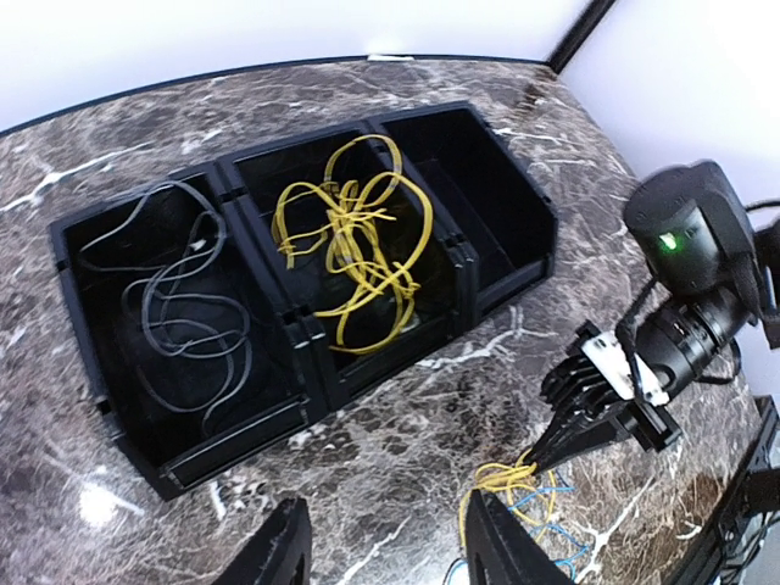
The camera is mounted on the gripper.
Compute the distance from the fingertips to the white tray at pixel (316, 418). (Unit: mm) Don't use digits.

Not in this picture

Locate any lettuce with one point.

Not found

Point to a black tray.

(232, 433)

